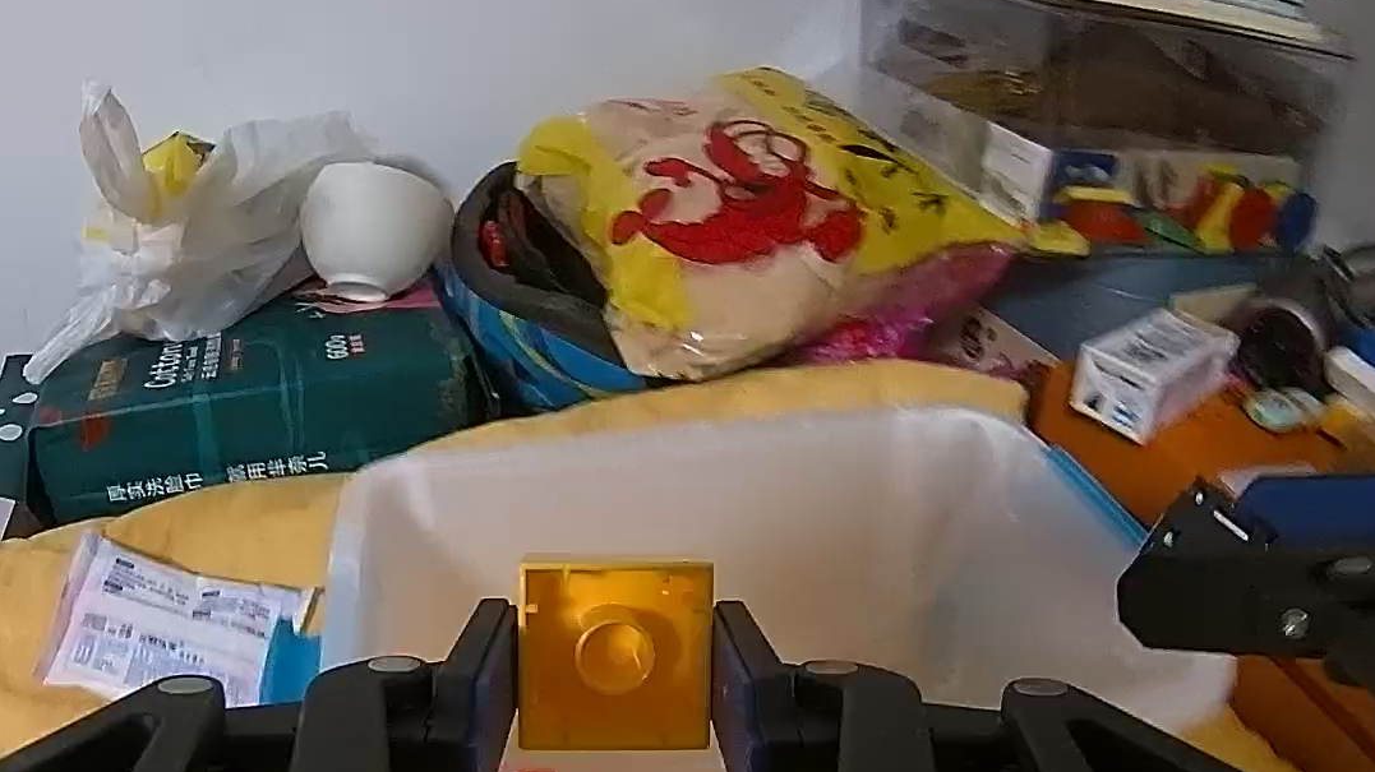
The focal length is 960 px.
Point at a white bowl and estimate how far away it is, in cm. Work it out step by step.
Pixel: (370, 223)
Edge pixels: (300, 232), (450, 232)
Size in the image = 450 - 300 = 150 px
Physical size ≈ 9.5 cm
Distance = focal length · physical size / size in the image = 960 · 9.5 / 150 = 60.8 cm
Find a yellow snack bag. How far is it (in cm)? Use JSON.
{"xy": [764, 217], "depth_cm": 48.9}
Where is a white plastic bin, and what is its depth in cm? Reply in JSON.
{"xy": [738, 472], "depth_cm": 37.7}
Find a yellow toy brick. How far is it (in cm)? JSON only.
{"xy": [616, 651], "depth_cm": 13.7}
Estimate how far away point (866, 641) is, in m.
0.427
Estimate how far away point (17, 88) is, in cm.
54.6
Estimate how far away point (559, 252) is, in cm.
59.3
